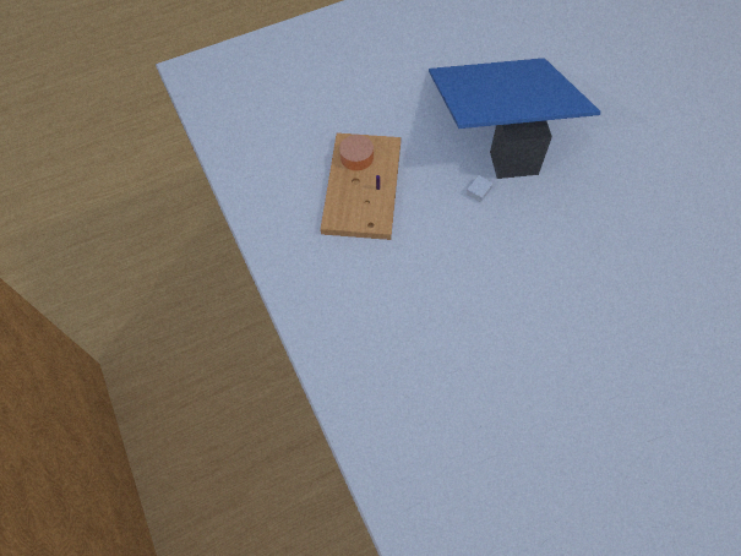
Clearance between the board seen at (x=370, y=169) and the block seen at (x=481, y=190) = 79 mm
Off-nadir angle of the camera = 28 deg
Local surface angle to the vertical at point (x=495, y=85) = 64 deg
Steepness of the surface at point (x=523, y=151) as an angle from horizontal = 90 deg
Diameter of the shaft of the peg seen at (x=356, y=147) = 38 mm
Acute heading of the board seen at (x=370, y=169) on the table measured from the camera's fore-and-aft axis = 8 deg
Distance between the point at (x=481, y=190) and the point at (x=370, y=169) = 127 mm
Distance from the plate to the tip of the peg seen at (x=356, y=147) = 17 mm
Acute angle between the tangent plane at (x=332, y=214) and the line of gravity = 90 deg
